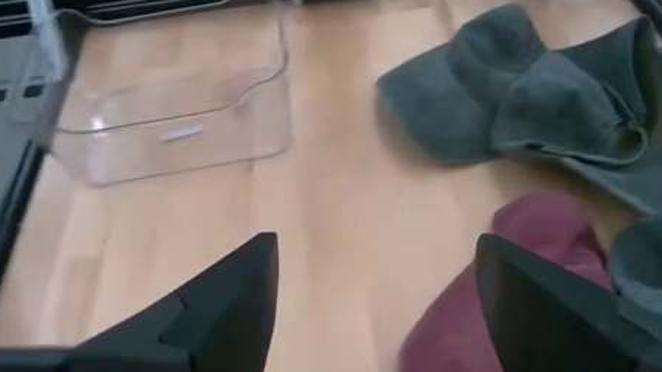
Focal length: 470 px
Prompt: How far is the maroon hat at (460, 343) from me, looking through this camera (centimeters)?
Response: 32.5

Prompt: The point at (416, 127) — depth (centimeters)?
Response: 46.0

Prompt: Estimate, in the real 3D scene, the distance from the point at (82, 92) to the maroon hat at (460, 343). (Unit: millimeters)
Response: 528

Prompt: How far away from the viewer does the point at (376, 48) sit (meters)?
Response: 0.583

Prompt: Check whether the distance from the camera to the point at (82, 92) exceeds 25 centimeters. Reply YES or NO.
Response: YES

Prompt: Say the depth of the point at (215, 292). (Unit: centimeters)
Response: 7.5

